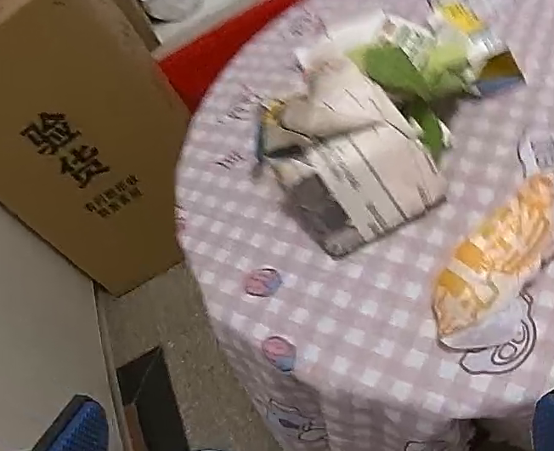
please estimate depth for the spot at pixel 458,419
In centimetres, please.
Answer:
31.2 cm
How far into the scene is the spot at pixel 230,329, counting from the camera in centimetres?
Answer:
41.8 cm
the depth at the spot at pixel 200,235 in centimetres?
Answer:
48.6 cm
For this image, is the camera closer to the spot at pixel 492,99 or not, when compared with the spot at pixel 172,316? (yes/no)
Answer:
Yes
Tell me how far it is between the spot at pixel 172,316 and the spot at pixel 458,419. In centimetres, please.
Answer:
112.6 cm
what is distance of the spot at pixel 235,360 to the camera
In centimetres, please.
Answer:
46.2 cm
